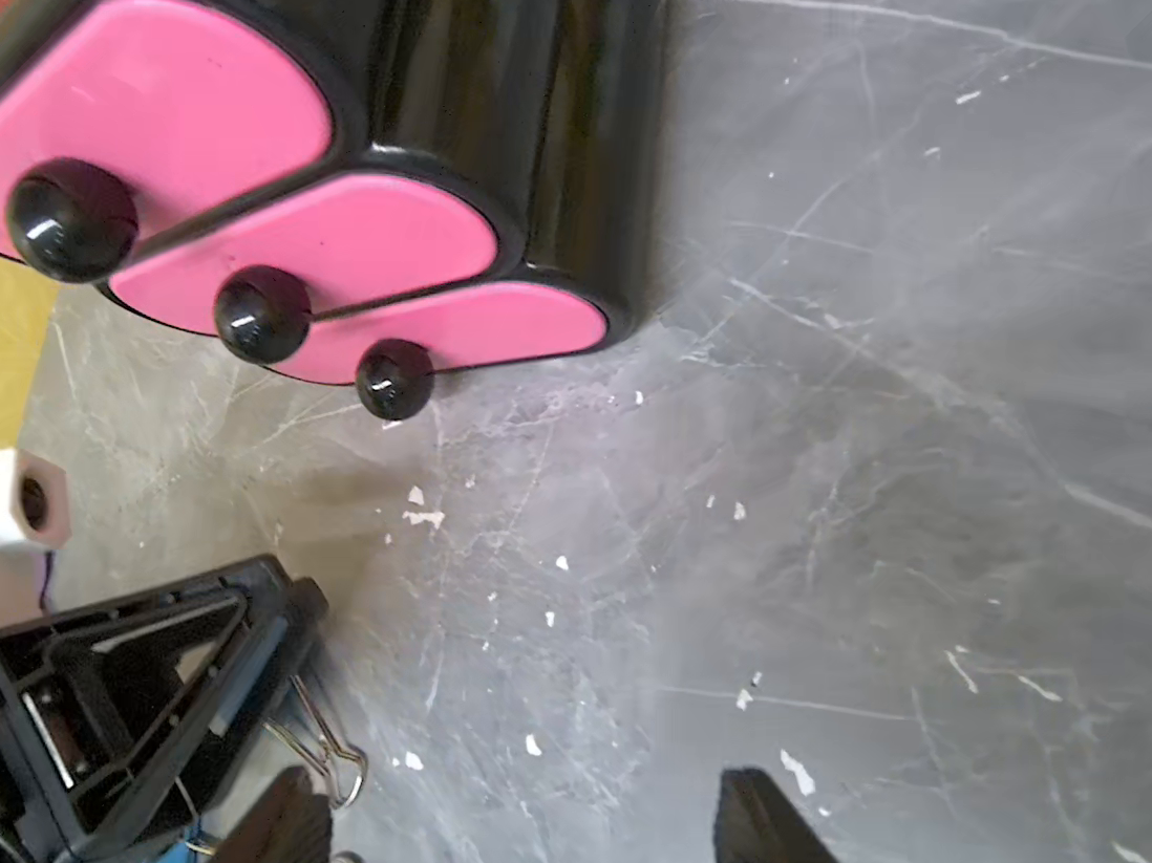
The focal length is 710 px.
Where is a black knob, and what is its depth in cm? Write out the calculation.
Position in the image: (70, 212)
Opposite edges: (45, 274), (98, 168)
Size in the image = √((98 − 45)² + (274 − 168)²) = 119 px
Real size ≈ 3.0 cm
Depth = focal length × real size ÷ size in the image = 710 × 3.0 ÷ 119 = 17.9 cm
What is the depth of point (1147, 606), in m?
0.154
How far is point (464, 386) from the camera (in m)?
0.299
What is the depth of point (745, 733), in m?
0.194
